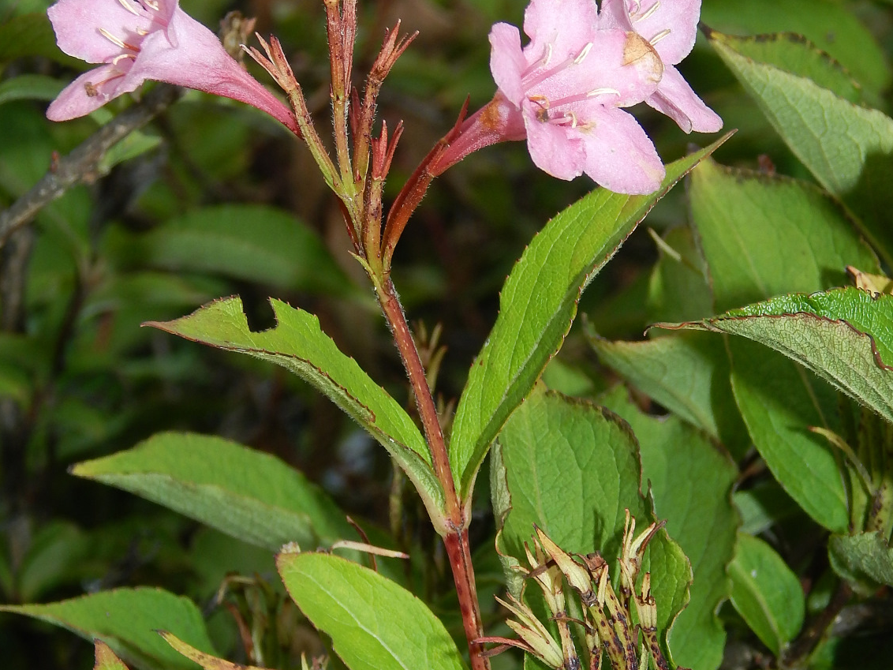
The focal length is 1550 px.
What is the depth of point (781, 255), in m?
0.208
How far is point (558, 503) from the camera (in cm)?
19.0
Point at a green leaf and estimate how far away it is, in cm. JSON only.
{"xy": [766, 267], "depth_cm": 20.6}
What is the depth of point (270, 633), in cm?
19.6
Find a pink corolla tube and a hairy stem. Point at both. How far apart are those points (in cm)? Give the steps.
Pink corolla tube: pixel (145, 41), depth ≈ 17.2 cm
Hairy stem: pixel (450, 500), depth ≈ 17.1 cm
Gap across the image ≈ 6.1 cm
Depth gap = 17.2 − 17.1 = 0.1 cm
Straight-line distance = √(gap across the image² + depth gap²) = √(6.1² + 0.1²) = 6.1 cm
